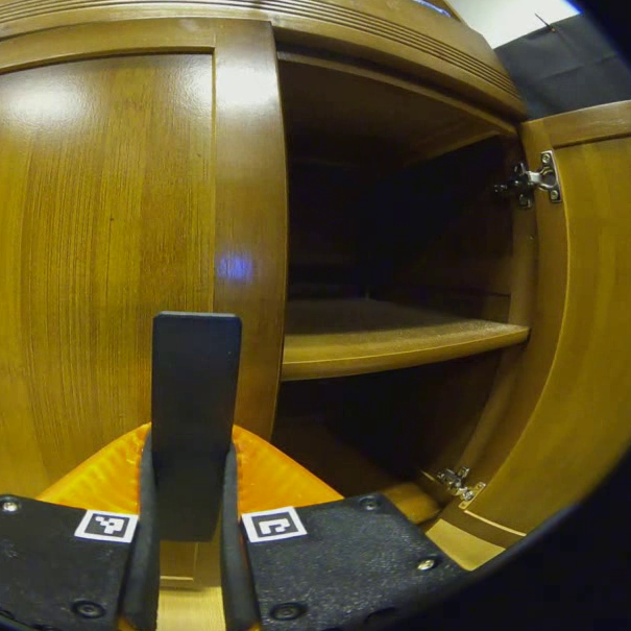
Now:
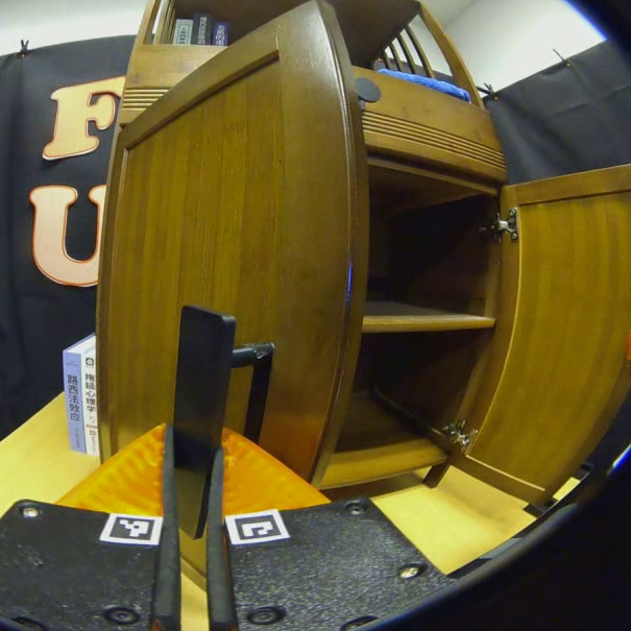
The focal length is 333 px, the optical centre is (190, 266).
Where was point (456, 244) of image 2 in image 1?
[459, 214]
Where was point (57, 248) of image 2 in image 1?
out of view
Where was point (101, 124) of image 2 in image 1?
hidden
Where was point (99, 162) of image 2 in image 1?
hidden
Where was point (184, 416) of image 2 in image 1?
on the gripper
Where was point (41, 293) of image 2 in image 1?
out of view
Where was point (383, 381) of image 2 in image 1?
[358, 402]
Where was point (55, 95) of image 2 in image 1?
out of view
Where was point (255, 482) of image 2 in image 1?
on the gripper
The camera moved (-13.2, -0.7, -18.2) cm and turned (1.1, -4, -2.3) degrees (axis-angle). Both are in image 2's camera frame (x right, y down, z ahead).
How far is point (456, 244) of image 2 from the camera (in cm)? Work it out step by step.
In image 1: (459, 214)
Lens distortion: too large to triangulate
Depth ≈ 46.5 cm
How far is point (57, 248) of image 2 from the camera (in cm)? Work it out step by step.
In image 1: out of view, so can't triangulate
Depth ≈ 91.0 cm
